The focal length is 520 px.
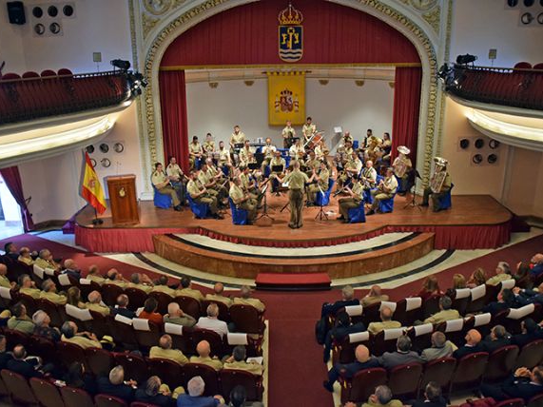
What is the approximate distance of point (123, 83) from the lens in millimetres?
12351

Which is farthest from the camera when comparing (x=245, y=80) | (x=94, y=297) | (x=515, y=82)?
(x=245, y=80)

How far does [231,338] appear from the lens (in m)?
6.43

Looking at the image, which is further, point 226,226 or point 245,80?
point 245,80

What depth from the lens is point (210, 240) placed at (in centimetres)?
1112

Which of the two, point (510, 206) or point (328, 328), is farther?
point (510, 206)

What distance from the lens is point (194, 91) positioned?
17247mm

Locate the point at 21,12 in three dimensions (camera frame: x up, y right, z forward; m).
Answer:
(4.60, -6.03, 12.51)

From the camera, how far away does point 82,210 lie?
12811 millimetres

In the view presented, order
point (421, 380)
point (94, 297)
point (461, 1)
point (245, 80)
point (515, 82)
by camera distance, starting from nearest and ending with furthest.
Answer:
1. point (421, 380)
2. point (94, 297)
3. point (515, 82)
4. point (461, 1)
5. point (245, 80)

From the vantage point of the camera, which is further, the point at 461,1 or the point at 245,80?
the point at 245,80

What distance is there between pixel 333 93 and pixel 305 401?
13277mm

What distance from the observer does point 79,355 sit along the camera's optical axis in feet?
20.1

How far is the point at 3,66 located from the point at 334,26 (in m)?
8.10

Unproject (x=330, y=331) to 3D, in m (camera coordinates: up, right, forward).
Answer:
(-1.65, 0.76, 6.78)

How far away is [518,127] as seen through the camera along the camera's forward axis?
10993 millimetres

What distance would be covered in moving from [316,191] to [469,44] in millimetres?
5130

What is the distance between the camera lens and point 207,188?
12.0 metres

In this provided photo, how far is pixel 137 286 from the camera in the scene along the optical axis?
7737 millimetres

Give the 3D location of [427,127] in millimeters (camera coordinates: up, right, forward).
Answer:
(1934, 3986, 13493)

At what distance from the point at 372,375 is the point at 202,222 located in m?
6.74

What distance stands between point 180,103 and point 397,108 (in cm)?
572

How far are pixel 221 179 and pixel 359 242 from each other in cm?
387
